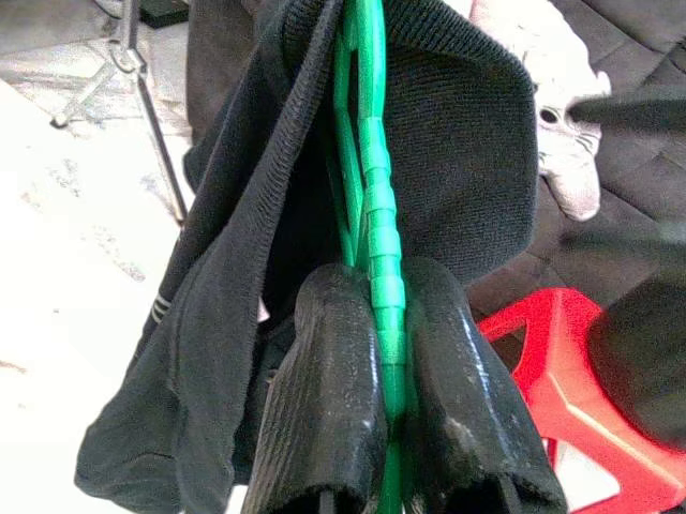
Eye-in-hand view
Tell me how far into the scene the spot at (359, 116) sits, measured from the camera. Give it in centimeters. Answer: 9 cm
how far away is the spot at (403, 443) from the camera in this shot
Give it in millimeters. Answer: 66 mm
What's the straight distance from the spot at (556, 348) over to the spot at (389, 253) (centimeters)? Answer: 71 cm
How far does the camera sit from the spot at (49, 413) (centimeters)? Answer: 71 cm
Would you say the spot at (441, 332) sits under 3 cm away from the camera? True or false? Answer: false
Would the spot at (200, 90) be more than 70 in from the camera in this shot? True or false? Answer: false
